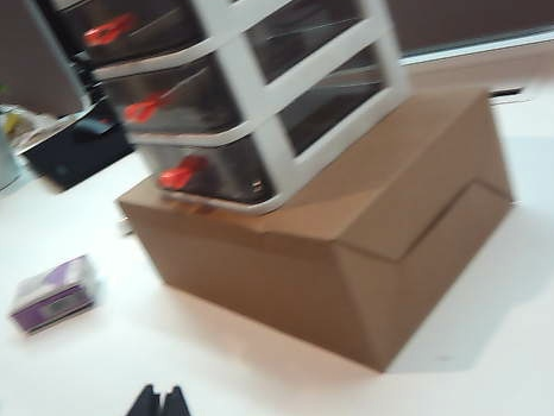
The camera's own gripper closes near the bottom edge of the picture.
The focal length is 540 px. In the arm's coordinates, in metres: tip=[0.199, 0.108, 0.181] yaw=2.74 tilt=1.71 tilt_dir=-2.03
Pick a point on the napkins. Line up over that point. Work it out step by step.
Napkins: at (55, 295)
Spot straight below the gripper: below the picture
Gap right in the picture ≈ -0.205 m
Gap up in the picture ≈ 0.343 m
Picture right, in the arm's axes = (cos(yaw), sin(yaw)) = (cos(2.74), sin(2.74)) = (-0.920, 0.391)
Picture up, in the arm's axes = (-sin(yaw), cos(yaw)) = (-0.391, -0.920)
Move = gap right · picture right + gap up · picture up = -0.205 · (-0.920, 0.391) + 0.343 · (-0.391, -0.920) = (0.054, -0.396) m
New position = tip + move = (0.199, 0.108) + (0.054, -0.396) = (0.253, -0.288) m
Distance to move = √(0.054² + (-0.396)²) = 0.400 m
Lined up already (within 0.02 m)? 0.400 ≥ 0.02, so no
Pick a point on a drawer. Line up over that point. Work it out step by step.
Drawer: at (232, 70)
Spot straight below the gripper: below the picture
Gap right in the picture ≈ 0.021 m
Gap up in the picture ≈ 0.227 m
Picture right, in the arm's axes = (cos(yaw), sin(yaw)) = (cos(2.74), sin(2.74)) = (-0.920, 0.391)
Picture up, in the arm's axes = (-sin(yaw), cos(yaw)) = (-0.391, -0.920)
Move = gap right · picture right + gap up · picture up = 0.021 · (-0.920, 0.391) + 0.227 · (-0.391, -0.920) = (-0.108, -0.201) m
New position = tip + move = (0.199, 0.108) + (-0.108, -0.201) = (0.091, -0.093) m
Distance to move = √((-0.108)² + (-0.201)²) = 0.228 m
Lined up already (within 0.02 m)? 0.228 ≥ 0.02, so no
